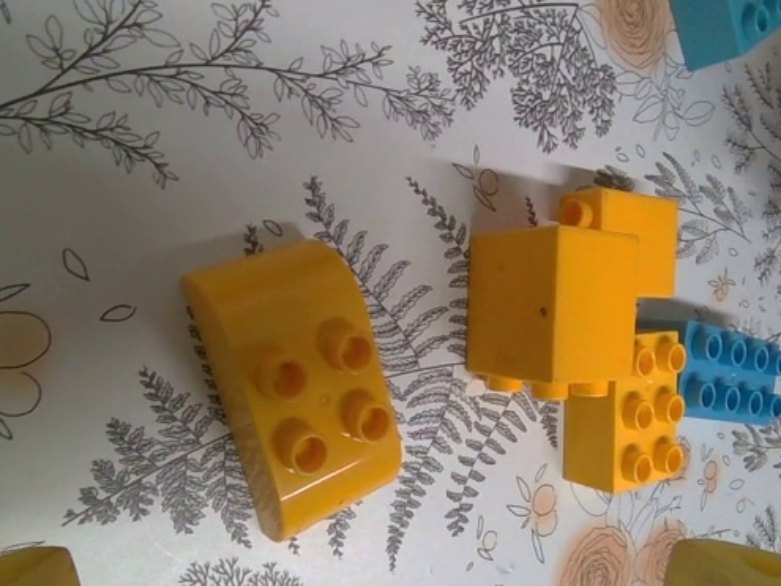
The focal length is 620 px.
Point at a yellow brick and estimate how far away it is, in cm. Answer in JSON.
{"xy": [281, 313], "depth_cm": 12.4}
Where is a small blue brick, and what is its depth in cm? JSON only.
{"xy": [726, 5], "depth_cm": 20.0}
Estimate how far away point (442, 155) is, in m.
0.164
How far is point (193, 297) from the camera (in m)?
0.127
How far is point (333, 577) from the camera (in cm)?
15.5
